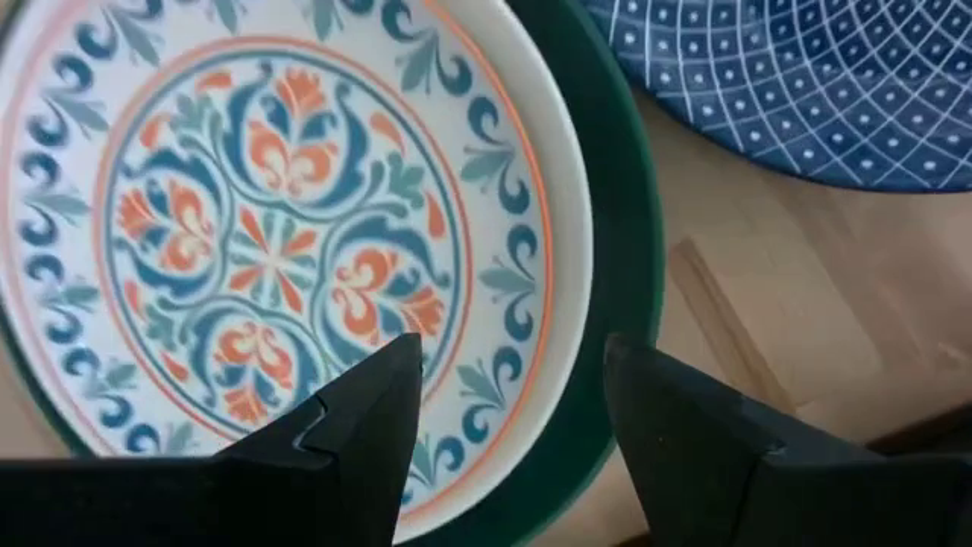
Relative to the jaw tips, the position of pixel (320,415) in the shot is lower.
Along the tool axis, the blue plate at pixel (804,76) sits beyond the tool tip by 6.0 cm.
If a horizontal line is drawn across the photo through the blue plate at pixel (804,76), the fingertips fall below it.
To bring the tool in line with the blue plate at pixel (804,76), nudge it right.
